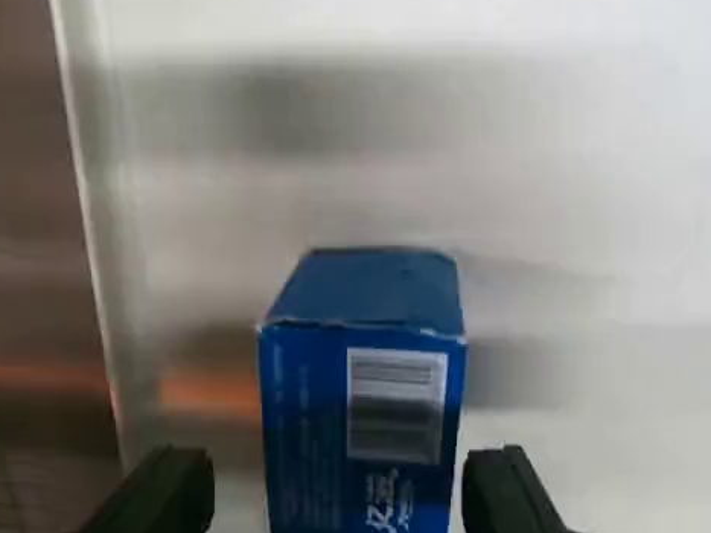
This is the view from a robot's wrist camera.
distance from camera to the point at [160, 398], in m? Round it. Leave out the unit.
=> 0.24
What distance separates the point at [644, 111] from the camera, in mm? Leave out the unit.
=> 176
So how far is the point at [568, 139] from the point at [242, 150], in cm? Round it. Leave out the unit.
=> 11
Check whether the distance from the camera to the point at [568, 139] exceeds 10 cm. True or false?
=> true
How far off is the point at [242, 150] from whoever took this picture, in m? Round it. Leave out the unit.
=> 0.20
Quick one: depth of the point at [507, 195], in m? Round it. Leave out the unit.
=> 0.19
